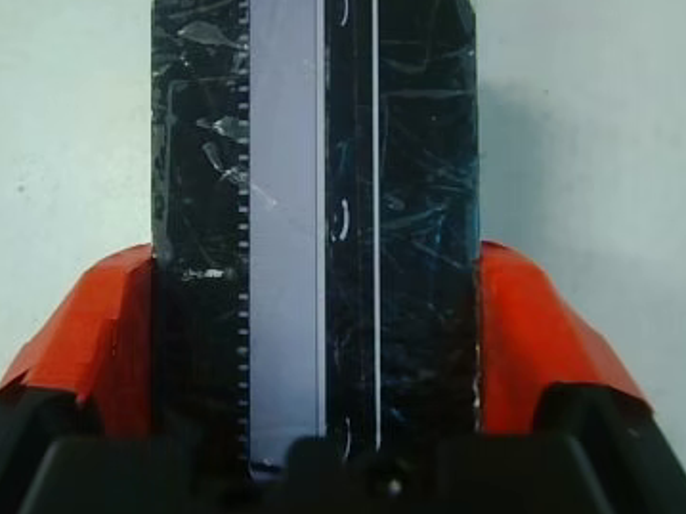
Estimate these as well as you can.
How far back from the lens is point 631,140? 5 inches
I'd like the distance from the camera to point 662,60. 6 inches
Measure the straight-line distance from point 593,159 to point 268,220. 3 inches
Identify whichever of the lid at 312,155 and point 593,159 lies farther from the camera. Point 593,159
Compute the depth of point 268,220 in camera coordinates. 4 inches
